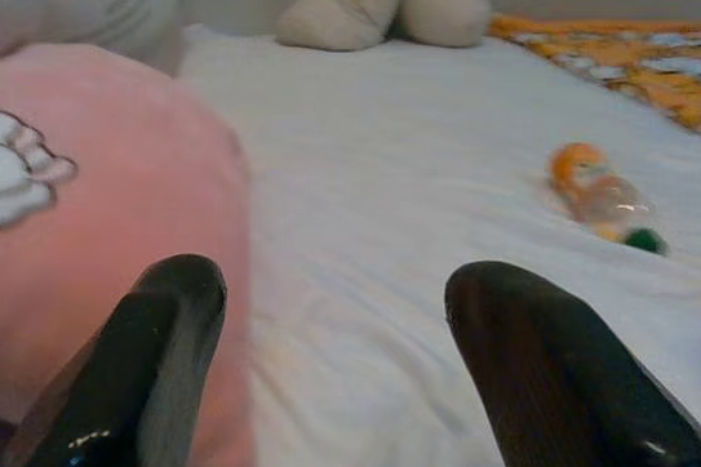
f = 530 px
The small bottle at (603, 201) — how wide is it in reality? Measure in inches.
Just about 2.5 in.
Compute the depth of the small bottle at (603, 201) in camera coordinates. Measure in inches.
The camera is 22.0 in from the small bottle at (603, 201).
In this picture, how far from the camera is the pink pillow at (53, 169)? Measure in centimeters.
Roughly 27.4 cm from the viewpoint.
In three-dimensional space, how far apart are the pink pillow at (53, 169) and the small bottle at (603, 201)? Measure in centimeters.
I'd say 52.9 cm.
